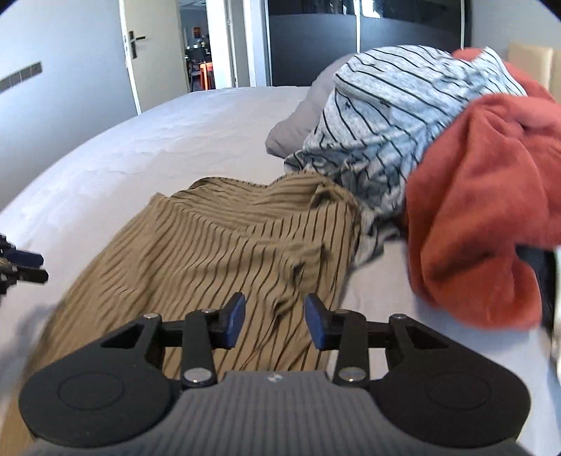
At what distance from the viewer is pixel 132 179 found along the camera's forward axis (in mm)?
532

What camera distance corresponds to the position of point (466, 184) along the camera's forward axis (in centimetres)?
20.2

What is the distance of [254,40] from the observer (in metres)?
1.881

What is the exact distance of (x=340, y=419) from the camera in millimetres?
42

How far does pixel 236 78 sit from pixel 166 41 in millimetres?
1557

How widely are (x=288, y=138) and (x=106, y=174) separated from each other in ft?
1.577

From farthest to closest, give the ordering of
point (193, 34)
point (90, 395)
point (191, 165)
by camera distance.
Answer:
point (193, 34) → point (191, 165) → point (90, 395)

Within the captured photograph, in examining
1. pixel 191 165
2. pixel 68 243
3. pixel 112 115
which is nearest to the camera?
pixel 68 243

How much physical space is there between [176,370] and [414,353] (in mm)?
203

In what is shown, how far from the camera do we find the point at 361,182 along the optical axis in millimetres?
342

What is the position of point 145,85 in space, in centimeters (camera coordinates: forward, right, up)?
(179.1, -113.6, 129.1)

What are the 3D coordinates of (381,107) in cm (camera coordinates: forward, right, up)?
(29.4, 13.5, 16.6)

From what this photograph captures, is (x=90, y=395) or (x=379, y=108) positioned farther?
(x=379, y=108)

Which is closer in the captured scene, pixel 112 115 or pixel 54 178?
pixel 54 178

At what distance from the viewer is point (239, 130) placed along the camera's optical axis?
0.724m

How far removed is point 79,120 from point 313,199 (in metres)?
1.945

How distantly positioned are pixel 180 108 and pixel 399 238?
1.157 metres

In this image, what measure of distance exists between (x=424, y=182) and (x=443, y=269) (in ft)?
0.365

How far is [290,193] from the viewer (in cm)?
37.4

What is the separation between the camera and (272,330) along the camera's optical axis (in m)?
0.231

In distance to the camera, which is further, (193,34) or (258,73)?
(193,34)

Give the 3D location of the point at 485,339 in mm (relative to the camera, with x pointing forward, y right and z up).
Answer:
(213, 237, -118)

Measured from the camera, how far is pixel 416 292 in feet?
0.883
